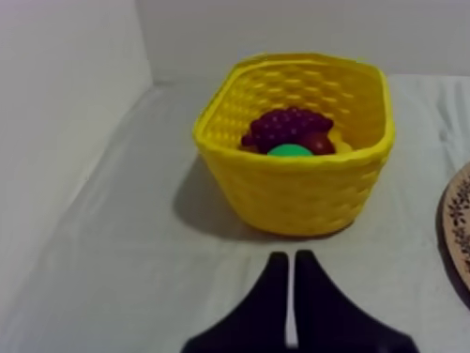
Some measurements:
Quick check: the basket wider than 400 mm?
No
